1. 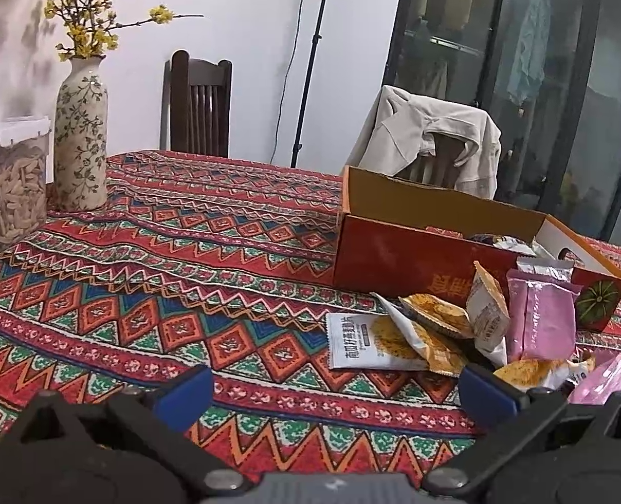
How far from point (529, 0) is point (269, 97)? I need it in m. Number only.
1.68
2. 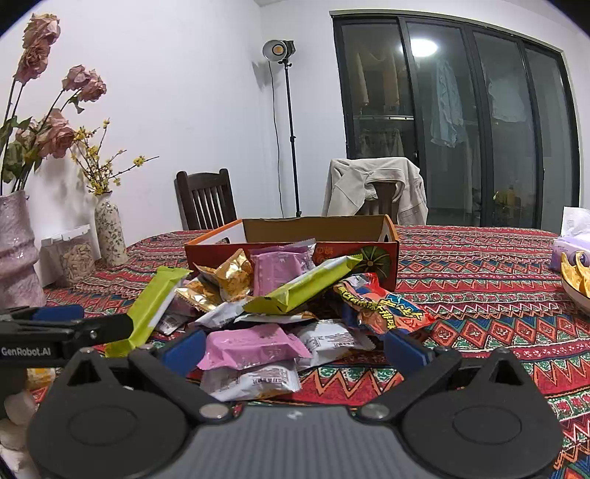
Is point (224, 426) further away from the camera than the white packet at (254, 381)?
no
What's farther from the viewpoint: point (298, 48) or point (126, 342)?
point (298, 48)
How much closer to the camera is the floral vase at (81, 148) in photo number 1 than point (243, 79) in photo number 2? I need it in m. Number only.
1.08
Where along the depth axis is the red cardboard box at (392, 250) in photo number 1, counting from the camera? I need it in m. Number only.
0.32
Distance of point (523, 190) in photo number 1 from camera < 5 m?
yes
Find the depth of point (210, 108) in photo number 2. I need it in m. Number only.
1.17
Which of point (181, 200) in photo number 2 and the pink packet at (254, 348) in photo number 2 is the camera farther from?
point (181, 200) in photo number 2
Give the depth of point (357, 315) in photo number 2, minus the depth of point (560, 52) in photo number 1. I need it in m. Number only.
-1.50
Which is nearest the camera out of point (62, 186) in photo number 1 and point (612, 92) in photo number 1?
point (62, 186) in photo number 1
